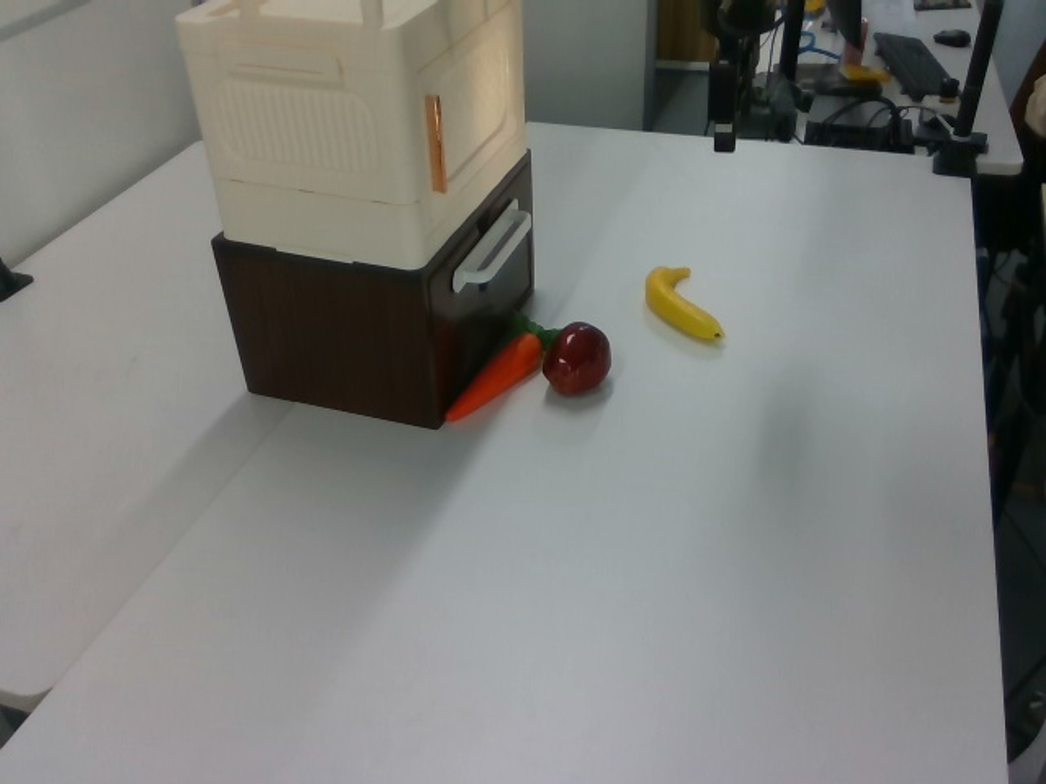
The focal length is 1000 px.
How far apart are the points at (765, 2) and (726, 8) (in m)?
0.038
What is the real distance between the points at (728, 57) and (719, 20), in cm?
3.6
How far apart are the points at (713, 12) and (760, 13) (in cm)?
4.5
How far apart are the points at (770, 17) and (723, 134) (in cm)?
12.0
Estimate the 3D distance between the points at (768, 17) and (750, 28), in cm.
2.1
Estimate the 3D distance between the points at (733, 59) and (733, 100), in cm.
4.1
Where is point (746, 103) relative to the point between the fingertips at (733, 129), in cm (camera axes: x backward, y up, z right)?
-2.0, 3.4, 1.9
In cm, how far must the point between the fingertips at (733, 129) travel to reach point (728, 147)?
5.4
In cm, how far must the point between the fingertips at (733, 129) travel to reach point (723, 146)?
5.5
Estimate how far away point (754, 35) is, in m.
0.973
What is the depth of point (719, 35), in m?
0.978
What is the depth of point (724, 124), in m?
1.018
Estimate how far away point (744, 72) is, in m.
1.002
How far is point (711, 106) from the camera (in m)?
0.992
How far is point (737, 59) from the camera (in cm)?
98.3
